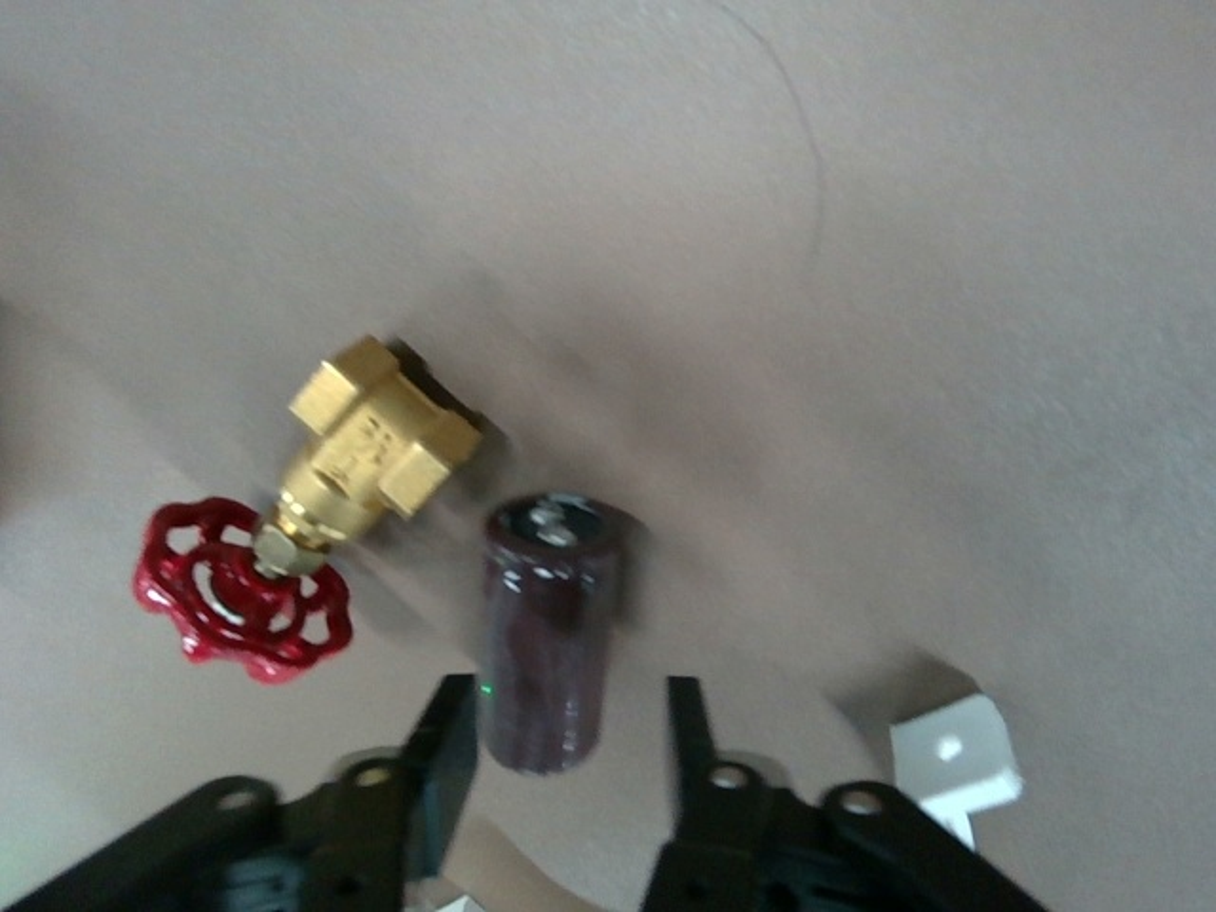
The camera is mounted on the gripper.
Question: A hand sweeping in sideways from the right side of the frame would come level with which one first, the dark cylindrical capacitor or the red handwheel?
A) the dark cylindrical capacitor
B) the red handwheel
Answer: A)

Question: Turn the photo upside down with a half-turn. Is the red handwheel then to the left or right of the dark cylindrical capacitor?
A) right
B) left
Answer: A)

